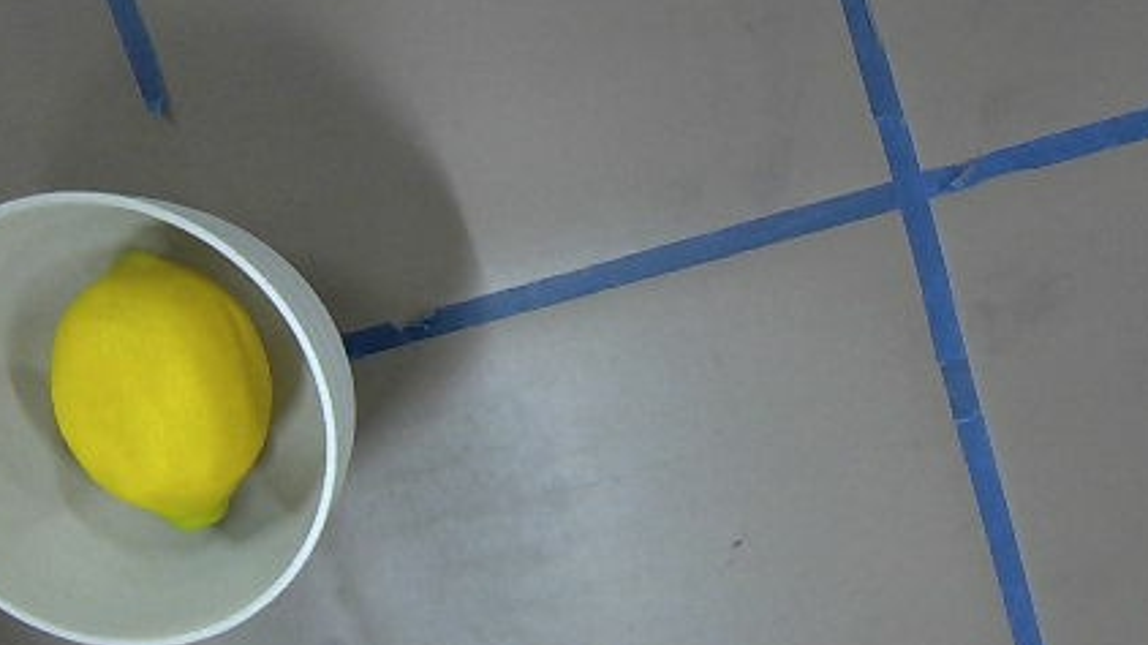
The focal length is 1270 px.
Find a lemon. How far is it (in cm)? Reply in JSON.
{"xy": [161, 382], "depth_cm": 40.3}
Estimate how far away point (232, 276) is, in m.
0.451
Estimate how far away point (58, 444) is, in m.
0.452
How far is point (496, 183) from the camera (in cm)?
44.1
